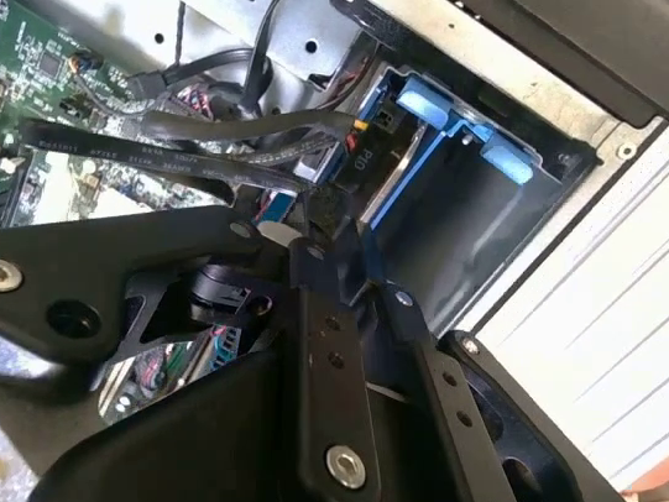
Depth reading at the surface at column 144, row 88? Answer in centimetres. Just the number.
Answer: 26.1
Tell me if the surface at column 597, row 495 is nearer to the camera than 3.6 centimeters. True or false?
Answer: false
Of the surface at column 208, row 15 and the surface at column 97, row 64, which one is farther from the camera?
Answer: surface at column 97, row 64
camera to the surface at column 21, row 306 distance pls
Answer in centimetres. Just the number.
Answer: 6.4
